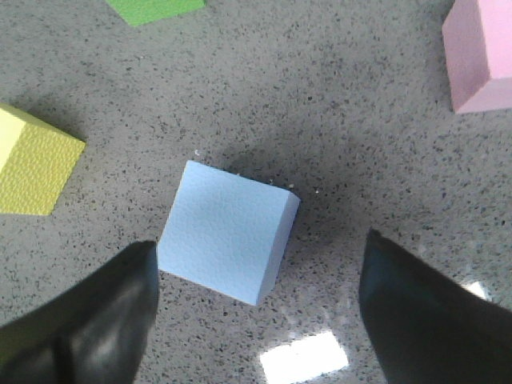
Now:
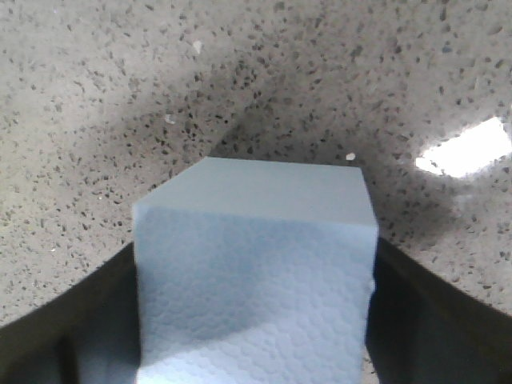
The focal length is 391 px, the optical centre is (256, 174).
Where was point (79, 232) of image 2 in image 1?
[124, 211]
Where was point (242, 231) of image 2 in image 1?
[227, 177]
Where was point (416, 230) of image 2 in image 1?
[321, 232]
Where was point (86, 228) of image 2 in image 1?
[129, 209]
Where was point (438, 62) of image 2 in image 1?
[339, 142]
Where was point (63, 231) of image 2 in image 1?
[114, 210]
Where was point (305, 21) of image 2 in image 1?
[277, 114]
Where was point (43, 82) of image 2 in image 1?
[132, 123]
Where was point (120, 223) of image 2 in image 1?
[151, 209]
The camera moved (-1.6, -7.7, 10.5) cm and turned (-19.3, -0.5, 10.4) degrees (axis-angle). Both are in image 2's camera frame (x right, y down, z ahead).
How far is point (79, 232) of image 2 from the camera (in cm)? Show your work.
Same point in image 1: (124, 211)
Lens distortion: small
Corrected for the turn = (124, 211) rotated by (19.3, 0.5, -10.4) degrees = (123, 102)
Parallax in y = 102 - 232 = -130 px
Pixels from centre = 102 - 174 = -72 px
Depth = (focal length * move down - pixels from centre * move ahead) / parallax = (391 * (-7.7) - (-72) * 10.5) / (-130) = (-3010.7 - (-756)) / (-130) = -2254.7 / (-130) = 17.3 cm
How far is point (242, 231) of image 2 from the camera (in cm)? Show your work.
Same point in image 1: (227, 177)
Lens distortion: small
Corrected for the turn = (227, 177) rotated by (19.3, 0.5, -10.4) degrees = (218, 47)
Parallax in y = 47 - 231 = -184 px
Pixels from centre = 47 - 174 = -127 px
Depth = (focal length * move down - pixels from centre * move ahead) / parallax = (391 * (-7.7) - (-127) * 10.5) / (-184) = (-3010.7 - (-1333.5)) / (-184) = -1677.2 / (-184) = 9.1 cm
